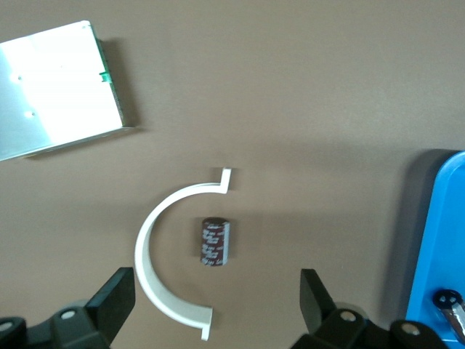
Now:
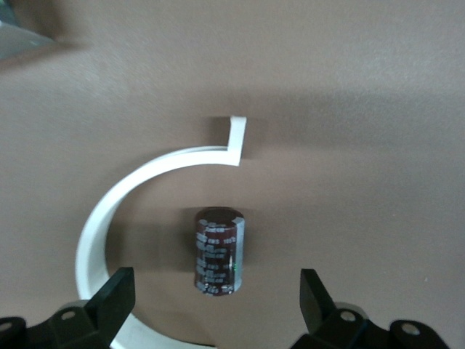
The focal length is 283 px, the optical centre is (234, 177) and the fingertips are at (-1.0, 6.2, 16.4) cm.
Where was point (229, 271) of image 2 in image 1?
[220, 251]
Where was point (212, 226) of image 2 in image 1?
[211, 225]
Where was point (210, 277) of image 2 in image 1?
[209, 254]
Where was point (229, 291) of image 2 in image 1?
[220, 263]
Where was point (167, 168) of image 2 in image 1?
[188, 194]
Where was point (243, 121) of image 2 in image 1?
[229, 170]
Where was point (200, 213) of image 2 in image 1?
[205, 219]
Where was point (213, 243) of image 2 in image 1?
[212, 235]
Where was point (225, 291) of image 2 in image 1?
[218, 263]
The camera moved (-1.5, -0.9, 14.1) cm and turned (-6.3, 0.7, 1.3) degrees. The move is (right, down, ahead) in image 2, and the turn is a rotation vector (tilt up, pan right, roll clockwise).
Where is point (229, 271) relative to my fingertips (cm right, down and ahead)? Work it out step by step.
In image 1: (220, 251)
Lens distortion: small
With the camera's turn undone = (220, 251) rotated by (6.3, -0.7, -1.3) degrees = (218, 219)
Parallax in y = 219 − 271 = -52 px
Pixels from centre = 219 − 177 = 42 px
Depth = (focal length × move down − pixels from centre × move ahead) / parallax = (283 × (-0.9) − 42 × 14.1) / (-52) = (-254.7 − 592.2) / (-52) = -846.9 / (-52) = 16.3 cm
Right of the camera = (x − centre x) × depth / focal length = (229 − 234) × 16.3 / 283 = -0.3 cm
Down from the camera = (y − centre y) × depth / focal length = (271 − 177) × 16.3 / 283 = 5.4 cm
From the fingertips = (right, down, depth) − fingertips = (-0.3, 5.4, 16.3) − (-1.0, 6.2, 16.4) = (0.7, -0.8, -0.1) cm
If I closed now, would that point be between the fingertips? yes
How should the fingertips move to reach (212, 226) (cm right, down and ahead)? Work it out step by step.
In image 1: (211, 225)
Lens distortion: small
With the camera's turn undone = (211, 225) rotated by (6.3, -0.7, -1.3) degrees = (209, 194)
Parallax in y = 194 − 226 = -32 px
Pixels from centre = 194 − 177 = 17 px
Depth = (focal length × move down − pixels from centre × move ahead) / parallax = (283 × (-0.9) − 17 × 14.1) / (-32) = (-254.7 − 239.7) / (-32) = -494.4 / (-32) = 15.4 cm
Right of the camera = (x − centre x) × depth / focal length = (212 − 234) × 15.4 / 283 = -1.2 cm
Down from the camera = (y − centre y) × depth / focal length = (226 − 177) × 15.4 / 283 = 2.7 cm
From the fingertips = (right, down, depth) − fingertips = (-1.2, 2.7, 15.4) − (-1.0, 6.2, 16.4) = (-0.2, -3.5, -1.0) cm
If I closed now, would that point be between the fingertips? no
